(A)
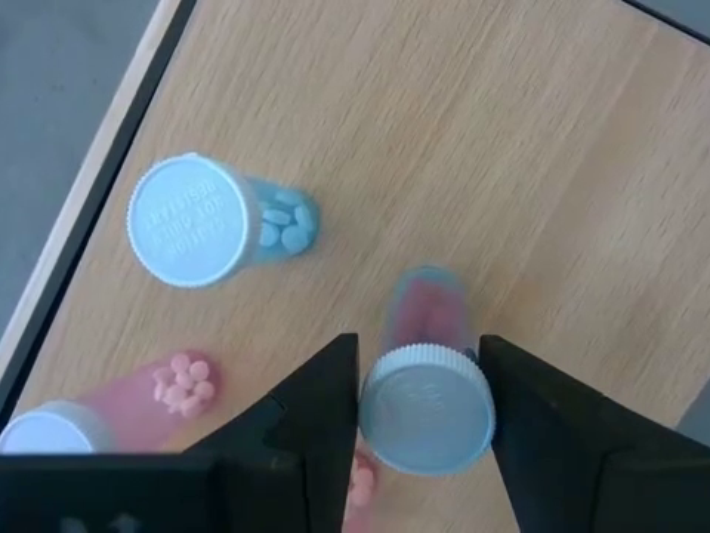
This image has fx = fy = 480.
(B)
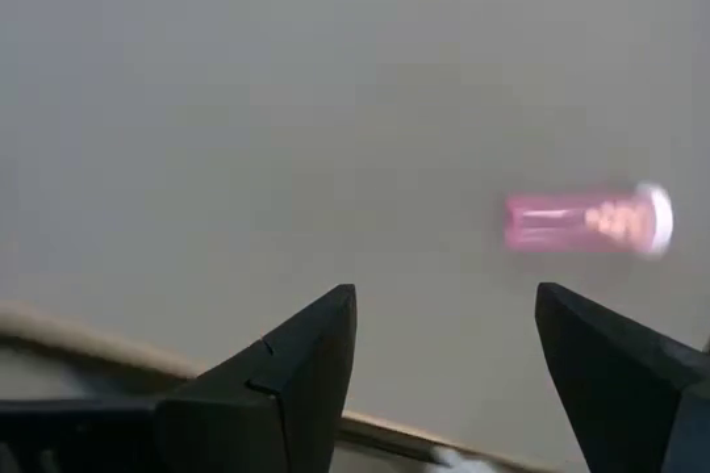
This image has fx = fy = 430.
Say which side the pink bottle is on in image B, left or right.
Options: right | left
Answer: right
